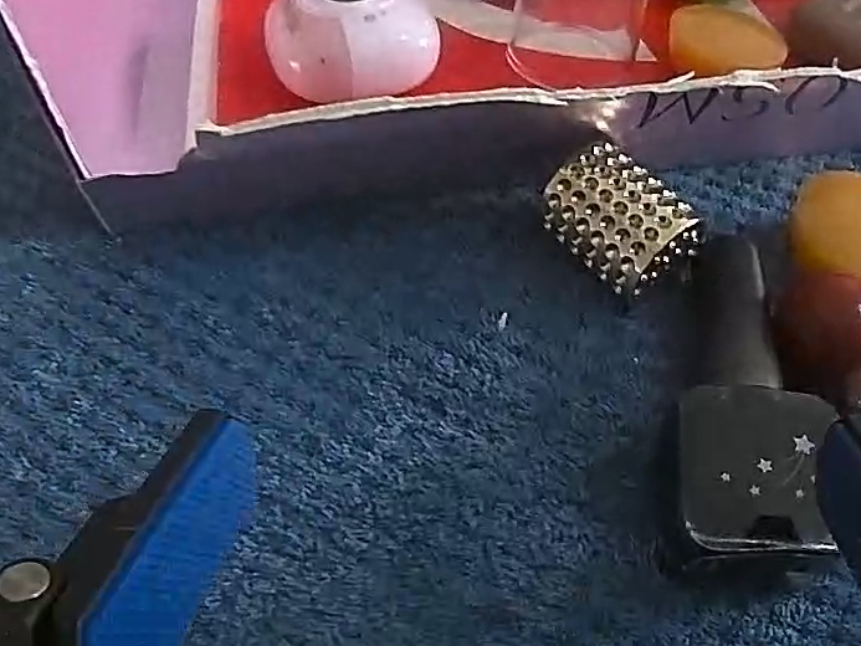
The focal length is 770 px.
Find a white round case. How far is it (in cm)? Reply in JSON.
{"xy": [352, 37], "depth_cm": 18.4}
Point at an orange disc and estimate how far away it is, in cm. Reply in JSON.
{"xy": [724, 37], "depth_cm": 22.0}
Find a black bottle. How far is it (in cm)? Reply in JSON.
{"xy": [743, 414], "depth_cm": 13.1}
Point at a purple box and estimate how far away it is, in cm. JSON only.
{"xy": [128, 16], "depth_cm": 19.9}
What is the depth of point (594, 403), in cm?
15.1
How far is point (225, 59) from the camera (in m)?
0.21
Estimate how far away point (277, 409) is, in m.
0.14
